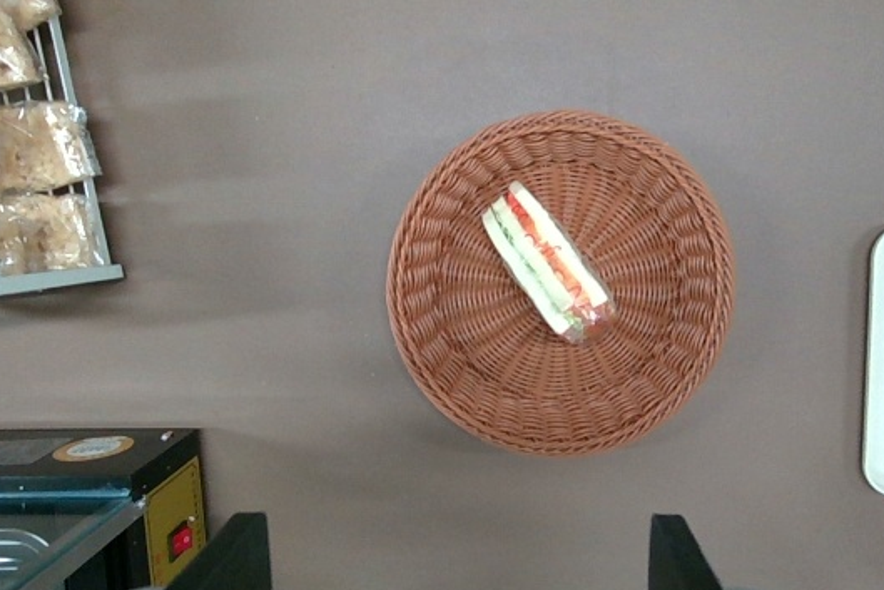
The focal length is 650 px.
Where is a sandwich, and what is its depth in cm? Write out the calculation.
Position in the image: (545, 263)
Edge pixels: (517, 281), (570, 244)
Apparent size = √((570 − 517)² + (281 − 244)²) = 65 px
Actual size ≈ 5.0 cm
Depth = focal length × actual size ÷ apparent size = 650 × 5.0 ÷ 65 = 50.0 cm
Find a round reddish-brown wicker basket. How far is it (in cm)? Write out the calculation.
Position in the image: (458, 358)
Edge pixels: (419, 388), (700, 180)
Apparent size = √((700 − 419)² + (388 − 180)²) = 350 px
Actual size ≈ 29.4 cm
Depth = focal length × actual size ÷ apparent size = 650 × 29.4 ÷ 350 = 54.6 cm
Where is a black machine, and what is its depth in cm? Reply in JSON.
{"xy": [74, 492], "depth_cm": 50.3}
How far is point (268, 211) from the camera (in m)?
0.592
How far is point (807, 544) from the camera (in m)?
0.644
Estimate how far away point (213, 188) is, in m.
0.589
